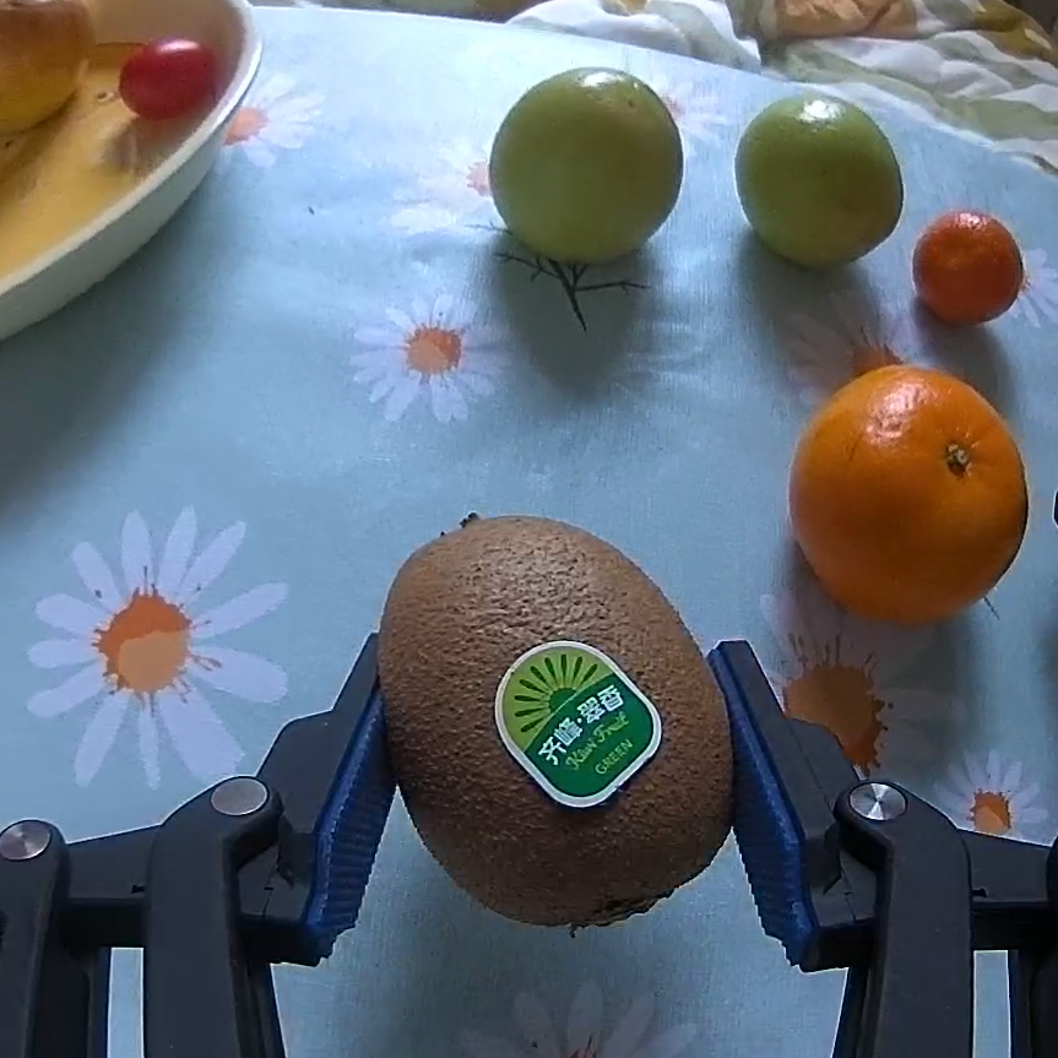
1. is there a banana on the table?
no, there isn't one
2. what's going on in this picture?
a black gripper with blue pads is holding a brown kiwi over a flowery tablecloth, with some green and orange fruits and part of a pale dish around it.
3. What's the actual width across the green sticker located at (555,714) (cm)? No need to be exact. Digits only.
2
4. Who is nearer to the camera, the green sticker located at (555,714) or the small red tomato located at (169,79)?
green sticker
5. How far is the green sticker located at (555,714) to the small red tomato located at (169,79) (cm)? No need to be exact. Digits only.
23
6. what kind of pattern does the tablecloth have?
it has white daisies with orange centers on a light blue background.
